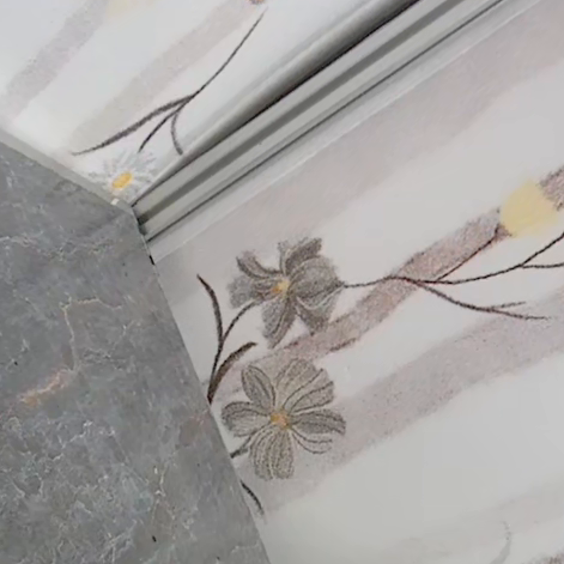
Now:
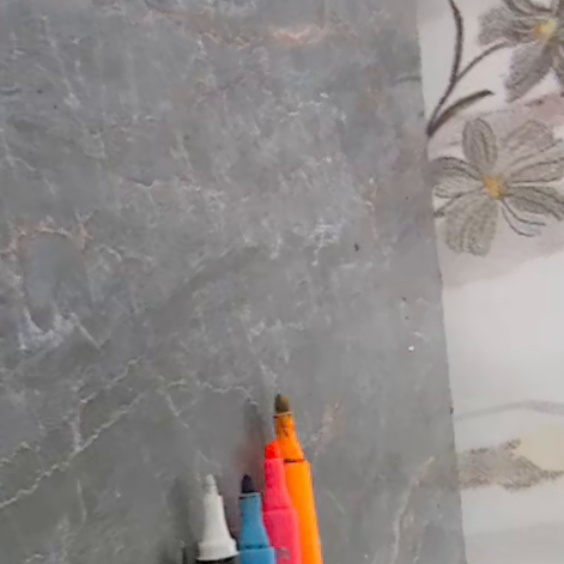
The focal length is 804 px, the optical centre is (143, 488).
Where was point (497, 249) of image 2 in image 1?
[299, 470]
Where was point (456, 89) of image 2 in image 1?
[226, 346]
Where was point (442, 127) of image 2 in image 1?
[223, 379]
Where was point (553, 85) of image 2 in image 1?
[302, 328]
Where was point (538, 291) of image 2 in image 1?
[344, 498]
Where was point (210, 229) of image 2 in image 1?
out of view
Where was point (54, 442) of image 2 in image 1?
out of view
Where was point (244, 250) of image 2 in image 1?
out of view
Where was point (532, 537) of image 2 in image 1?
out of view
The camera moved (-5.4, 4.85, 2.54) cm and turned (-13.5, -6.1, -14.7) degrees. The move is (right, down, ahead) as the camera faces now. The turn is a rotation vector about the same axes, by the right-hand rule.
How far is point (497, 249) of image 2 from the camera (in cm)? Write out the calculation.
In image 1: (299, 470)
Lens distortion: small, but non-square pixels can throw off triangulation
Estimated depth ≈ 65.2 cm
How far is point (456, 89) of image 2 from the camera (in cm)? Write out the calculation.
In image 1: (226, 346)
Lens distortion: small, but non-square pixels can throw off triangulation
Estimated depth ≈ 65.4 cm
